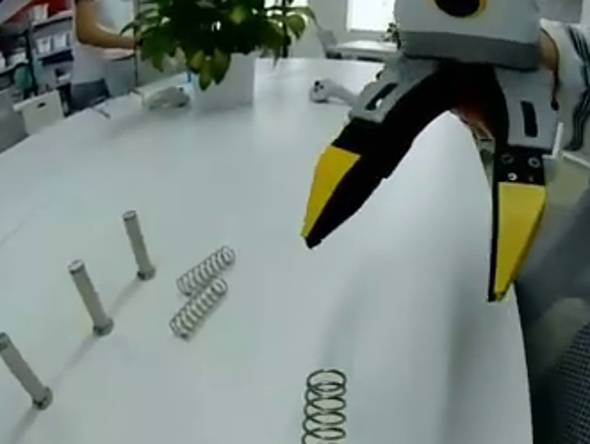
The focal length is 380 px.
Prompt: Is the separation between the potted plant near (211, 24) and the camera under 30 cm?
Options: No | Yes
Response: No

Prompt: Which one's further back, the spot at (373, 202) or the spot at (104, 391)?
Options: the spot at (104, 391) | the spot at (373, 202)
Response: the spot at (373, 202)

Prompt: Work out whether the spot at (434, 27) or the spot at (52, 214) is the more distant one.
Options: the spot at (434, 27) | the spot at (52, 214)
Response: the spot at (52, 214)

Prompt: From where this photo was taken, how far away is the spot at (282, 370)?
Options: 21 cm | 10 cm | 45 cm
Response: 21 cm

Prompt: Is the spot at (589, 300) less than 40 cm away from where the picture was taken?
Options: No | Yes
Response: Yes

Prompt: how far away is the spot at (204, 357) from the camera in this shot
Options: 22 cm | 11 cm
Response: 22 cm

